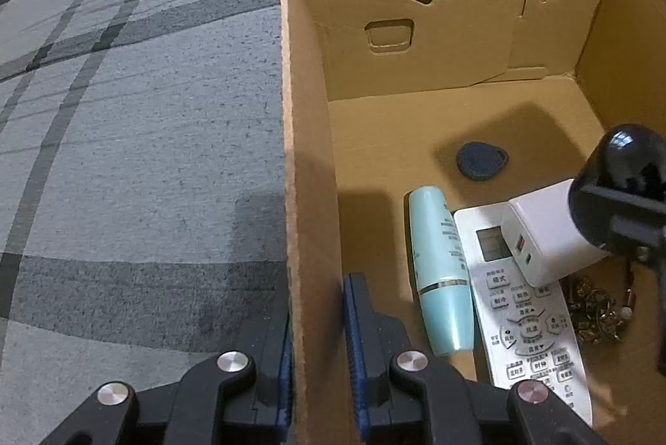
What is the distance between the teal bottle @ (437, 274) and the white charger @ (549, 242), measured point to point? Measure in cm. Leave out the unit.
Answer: 5.5
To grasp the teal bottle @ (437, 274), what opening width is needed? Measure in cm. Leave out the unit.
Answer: 2.7
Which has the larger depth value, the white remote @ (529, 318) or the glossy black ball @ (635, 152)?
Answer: white remote
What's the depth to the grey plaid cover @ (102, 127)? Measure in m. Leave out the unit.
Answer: 0.303
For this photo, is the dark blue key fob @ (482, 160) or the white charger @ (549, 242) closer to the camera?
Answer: white charger
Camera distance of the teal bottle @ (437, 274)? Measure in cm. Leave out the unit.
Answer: 17.5
